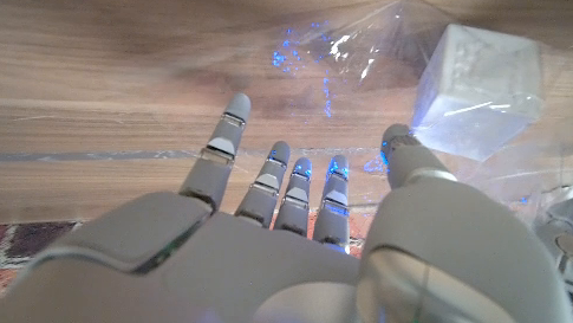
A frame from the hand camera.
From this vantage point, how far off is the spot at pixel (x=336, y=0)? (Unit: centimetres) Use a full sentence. Looking through the camera, the spot at pixel (x=336, y=0) is about 13.8 centimetres away.
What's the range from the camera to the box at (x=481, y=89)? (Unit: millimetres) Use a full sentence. The box at (x=481, y=89) is at a depth of 131 millimetres.
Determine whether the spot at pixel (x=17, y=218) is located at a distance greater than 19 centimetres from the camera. yep
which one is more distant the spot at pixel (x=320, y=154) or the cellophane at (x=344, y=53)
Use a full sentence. Checking the spot at pixel (x=320, y=154) against the cellophane at (x=344, y=53), the farther from the camera turns out to be the spot at pixel (x=320, y=154).
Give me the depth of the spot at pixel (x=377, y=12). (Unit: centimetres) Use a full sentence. The camera sees the spot at pixel (x=377, y=12) at a depth of 14.4 centimetres.
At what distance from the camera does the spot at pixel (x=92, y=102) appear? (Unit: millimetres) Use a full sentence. The estimated depth of the spot at pixel (x=92, y=102) from the camera is 207 millimetres.
